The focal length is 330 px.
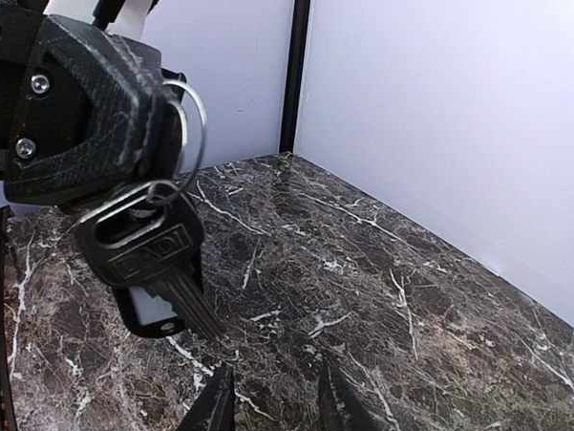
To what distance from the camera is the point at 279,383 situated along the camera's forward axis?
309 millimetres

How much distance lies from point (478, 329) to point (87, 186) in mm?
487

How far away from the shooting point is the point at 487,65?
453mm

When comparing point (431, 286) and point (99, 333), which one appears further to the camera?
point (431, 286)

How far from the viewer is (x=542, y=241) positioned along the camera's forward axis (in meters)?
0.45

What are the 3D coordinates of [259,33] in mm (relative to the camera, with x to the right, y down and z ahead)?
(-64, -439, 708)

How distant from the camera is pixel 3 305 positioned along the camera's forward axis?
0.31 metres

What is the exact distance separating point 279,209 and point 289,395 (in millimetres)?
365

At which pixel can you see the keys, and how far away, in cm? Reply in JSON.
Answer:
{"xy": [158, 248], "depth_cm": 6.1}

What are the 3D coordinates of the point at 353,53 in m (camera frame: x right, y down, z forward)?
(0.153, -0.363, 0.667)

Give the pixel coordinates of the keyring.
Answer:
(195, 128)

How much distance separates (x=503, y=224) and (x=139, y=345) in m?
0.60

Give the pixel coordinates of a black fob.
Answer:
[143,315]

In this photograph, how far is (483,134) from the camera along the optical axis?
499 mm

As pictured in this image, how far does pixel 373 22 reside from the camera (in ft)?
1.97

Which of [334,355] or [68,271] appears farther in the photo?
[68,271]

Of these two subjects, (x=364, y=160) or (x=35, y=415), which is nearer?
(x=35, y=415)

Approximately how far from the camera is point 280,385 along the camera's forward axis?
0.31 metres

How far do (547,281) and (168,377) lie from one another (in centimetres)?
61.2

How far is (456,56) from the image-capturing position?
49.4 centimetres
